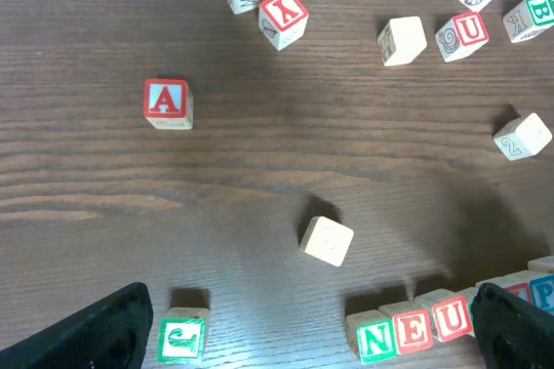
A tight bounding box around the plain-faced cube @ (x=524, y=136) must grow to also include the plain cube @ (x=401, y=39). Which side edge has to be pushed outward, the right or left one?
Left

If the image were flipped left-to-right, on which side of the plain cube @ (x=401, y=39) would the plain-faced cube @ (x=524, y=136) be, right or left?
Left

